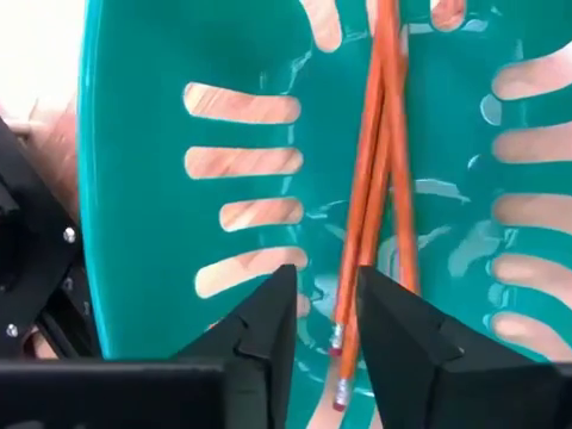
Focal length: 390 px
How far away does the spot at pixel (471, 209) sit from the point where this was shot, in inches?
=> Around 6.8 inches
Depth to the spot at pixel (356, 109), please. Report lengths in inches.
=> Around 7.3 inches
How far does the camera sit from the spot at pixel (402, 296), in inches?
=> Around 3.3 inches
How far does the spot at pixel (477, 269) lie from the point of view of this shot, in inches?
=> Around 6.9 inches
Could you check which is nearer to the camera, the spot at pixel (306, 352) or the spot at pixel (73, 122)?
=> The spot at pixel (306, 352)
